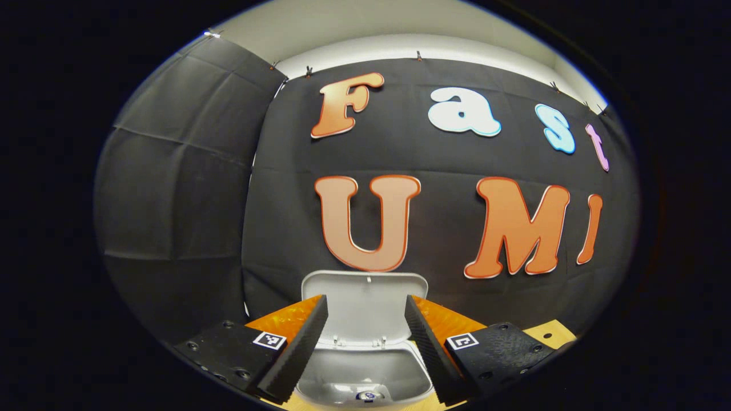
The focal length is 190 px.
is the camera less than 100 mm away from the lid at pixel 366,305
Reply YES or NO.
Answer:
NO
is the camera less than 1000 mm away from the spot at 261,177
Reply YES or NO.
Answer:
YES
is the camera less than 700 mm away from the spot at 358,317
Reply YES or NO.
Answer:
YES
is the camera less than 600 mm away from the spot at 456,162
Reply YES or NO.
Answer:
YES
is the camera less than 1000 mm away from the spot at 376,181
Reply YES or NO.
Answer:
YES
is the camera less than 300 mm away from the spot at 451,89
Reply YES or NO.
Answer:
NO
